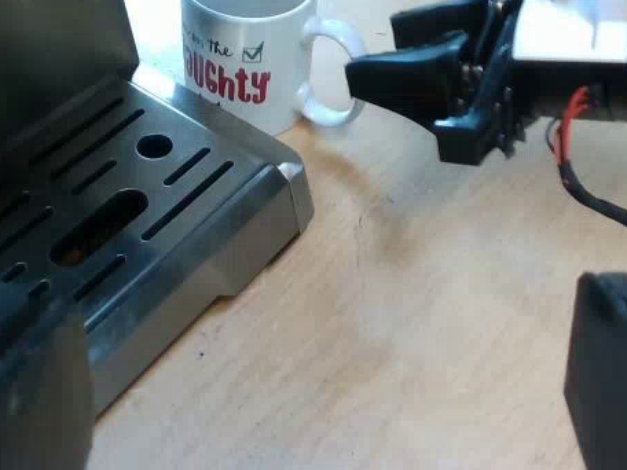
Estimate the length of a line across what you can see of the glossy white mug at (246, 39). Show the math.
Actual size ≈ 9.9 cm
Opposite edges: (182, 42), (346, 35)
Apparent size = √((346 - 182)² + (42 - 35)²) = 164 px
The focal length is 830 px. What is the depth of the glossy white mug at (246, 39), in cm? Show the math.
Depth = focal length · actual size / apparent size = 830 · 9.9 / 164 = 50.1 cm
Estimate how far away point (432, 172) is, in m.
0.516
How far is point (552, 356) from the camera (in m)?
0.428
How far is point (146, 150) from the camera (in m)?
0.443
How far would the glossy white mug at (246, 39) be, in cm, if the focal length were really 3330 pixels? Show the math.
Depth = focal length · actual size / apparent size = 3330 · 9.9 / 164 = 201.0 cm
